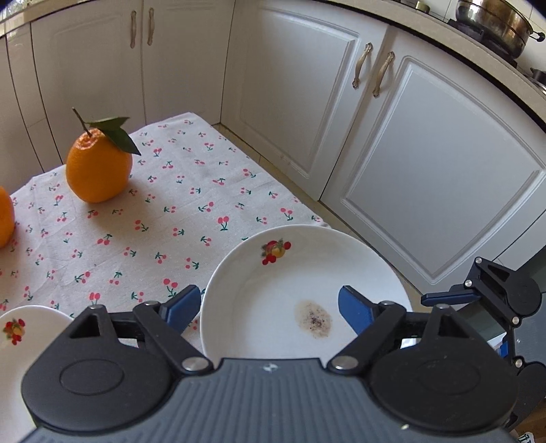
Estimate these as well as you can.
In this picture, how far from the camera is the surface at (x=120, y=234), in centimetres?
Roughly 22.9 centimetres
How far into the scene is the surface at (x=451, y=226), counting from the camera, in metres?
Roughly 0.594 metres
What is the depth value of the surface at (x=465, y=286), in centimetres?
Roughly 17.7 centimetres
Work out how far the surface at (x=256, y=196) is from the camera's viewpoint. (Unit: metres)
Roughly 0.298 metres
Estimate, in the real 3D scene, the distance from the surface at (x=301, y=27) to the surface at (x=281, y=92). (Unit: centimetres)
Roughly 26.1 centimetres
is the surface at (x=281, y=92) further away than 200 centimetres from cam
No
